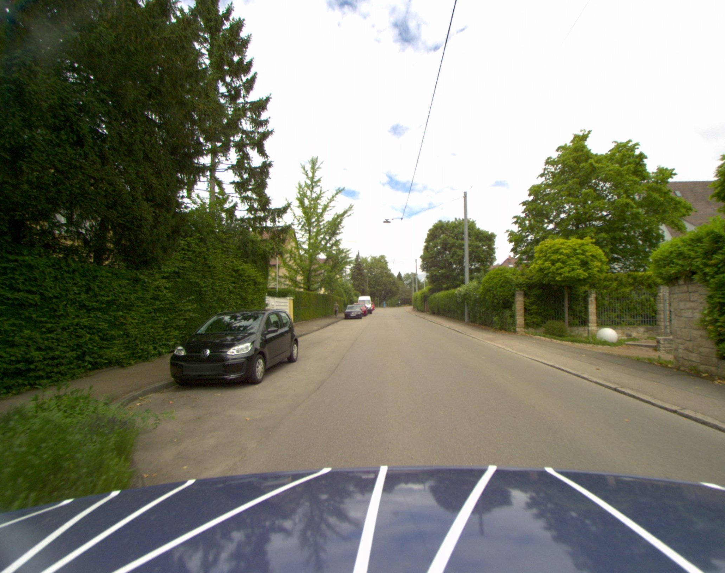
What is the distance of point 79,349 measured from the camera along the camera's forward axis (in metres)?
6.49

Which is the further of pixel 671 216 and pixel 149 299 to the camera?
pixel 671 216

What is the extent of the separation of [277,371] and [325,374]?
4.68 ft

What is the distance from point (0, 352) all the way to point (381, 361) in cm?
730

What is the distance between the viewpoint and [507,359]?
8801mm

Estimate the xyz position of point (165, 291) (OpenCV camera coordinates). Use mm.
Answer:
(-5220, 166, 9020)

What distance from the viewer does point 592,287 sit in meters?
14.4

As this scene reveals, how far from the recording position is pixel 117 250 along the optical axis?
7.07m

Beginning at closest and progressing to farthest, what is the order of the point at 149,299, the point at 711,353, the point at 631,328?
the point at 711,353 → the point at 149,299 → the point at 631,328

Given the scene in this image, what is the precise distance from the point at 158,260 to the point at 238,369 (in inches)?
164

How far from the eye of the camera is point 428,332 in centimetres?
1678

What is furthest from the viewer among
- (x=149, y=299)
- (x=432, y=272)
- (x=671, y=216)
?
(x=432, y=272)

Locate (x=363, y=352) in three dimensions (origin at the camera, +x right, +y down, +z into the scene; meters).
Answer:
(0.11, 2.25, 10.78)

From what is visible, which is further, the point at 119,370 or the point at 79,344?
the point at 119,370

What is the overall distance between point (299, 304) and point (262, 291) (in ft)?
25.4

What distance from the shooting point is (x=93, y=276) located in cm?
685

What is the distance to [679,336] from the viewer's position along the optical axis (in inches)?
249

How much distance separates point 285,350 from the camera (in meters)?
8.04

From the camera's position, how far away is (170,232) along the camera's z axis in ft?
29.0

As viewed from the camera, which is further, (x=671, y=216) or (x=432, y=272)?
(x=432, y=272)

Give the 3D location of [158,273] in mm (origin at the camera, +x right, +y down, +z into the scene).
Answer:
(-5320, -325, 8935)

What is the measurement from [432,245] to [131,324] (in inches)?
1326

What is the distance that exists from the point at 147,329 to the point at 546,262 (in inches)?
547
